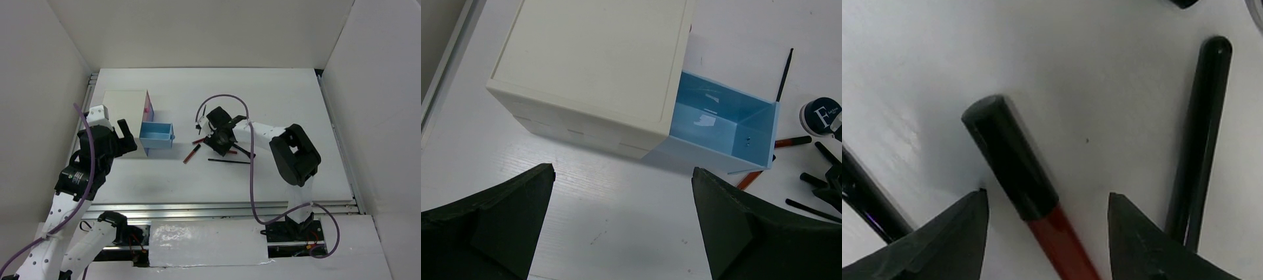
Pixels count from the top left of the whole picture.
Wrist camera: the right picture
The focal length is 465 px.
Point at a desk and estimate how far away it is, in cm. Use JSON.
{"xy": [853, 17], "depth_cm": 11.9}
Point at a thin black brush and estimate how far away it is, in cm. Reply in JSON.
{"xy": [848, 173], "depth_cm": 13.8}
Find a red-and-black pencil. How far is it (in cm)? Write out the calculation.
Location: (1030, 200)
Edge pixels: (1030, 227), (1062, 208)
Size in pixels = sqrt((1062 - 1030)^2 + (227 - 208)^2) = 37 px
Actual size: about 1.2 cm
Depth = focal length * actual size / size in pixels = 465 * 1.2 / 37 = 15.1 cm
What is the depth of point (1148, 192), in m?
0.157
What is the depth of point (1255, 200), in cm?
16.5
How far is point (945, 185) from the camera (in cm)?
14.7
